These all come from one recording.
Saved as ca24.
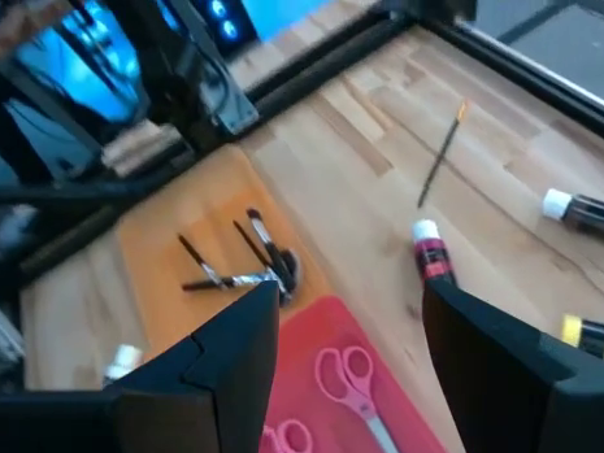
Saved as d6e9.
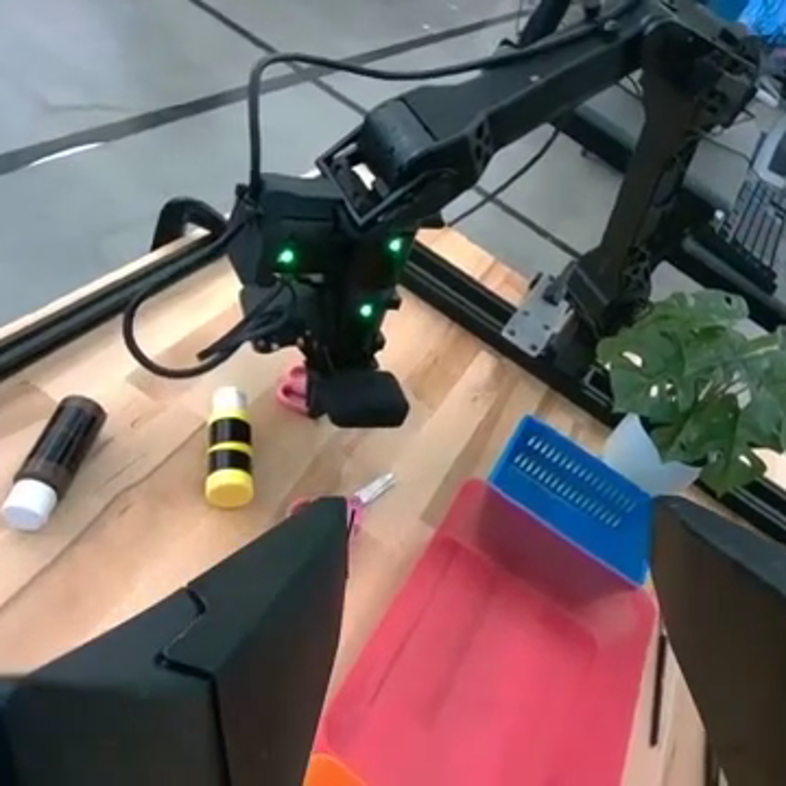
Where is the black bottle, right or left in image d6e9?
Left.

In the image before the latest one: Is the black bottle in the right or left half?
Right.

